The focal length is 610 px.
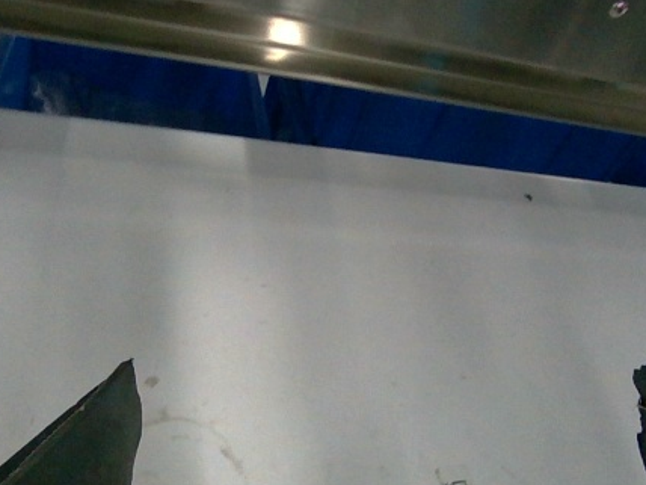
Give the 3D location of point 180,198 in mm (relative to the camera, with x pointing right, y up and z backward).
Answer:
(-83, 25, -356)

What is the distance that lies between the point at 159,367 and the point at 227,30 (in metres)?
0.17

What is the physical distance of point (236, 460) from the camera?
272mm

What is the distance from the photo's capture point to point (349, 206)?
1.286ft

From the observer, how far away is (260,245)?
1.157 feet

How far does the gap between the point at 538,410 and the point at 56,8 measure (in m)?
0.32

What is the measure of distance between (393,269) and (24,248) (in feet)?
0.67

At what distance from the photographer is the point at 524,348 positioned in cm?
36.4

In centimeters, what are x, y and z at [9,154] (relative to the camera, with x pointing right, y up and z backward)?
(-17.4, 4.9, -34.3)

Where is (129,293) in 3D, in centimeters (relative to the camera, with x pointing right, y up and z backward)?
(-9.8, -2.6, -31.0)

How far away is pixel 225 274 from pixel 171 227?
4.2cm

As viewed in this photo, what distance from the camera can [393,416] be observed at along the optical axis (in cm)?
30.9

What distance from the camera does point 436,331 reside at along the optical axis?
13.84 inches

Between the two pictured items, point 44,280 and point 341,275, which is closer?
point 44,280

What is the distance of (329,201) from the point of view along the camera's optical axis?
0.39 meters

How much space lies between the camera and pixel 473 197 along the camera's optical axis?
43.4 cm

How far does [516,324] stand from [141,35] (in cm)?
26.7

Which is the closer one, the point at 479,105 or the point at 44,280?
the point at 44,280

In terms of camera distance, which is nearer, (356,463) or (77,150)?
(356,463)

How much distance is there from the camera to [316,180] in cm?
39.8
